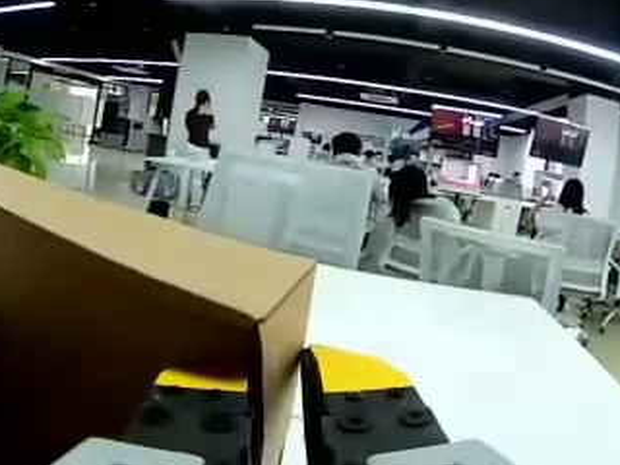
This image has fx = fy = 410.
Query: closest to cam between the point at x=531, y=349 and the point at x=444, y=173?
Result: the point at x=531, y=349
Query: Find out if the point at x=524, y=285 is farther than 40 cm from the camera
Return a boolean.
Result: true
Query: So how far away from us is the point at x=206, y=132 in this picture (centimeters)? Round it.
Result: about 428 cm
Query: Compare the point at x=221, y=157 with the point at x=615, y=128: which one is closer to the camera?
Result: the point at x=221, y=157
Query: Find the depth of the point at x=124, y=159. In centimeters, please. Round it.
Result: about 430 cm
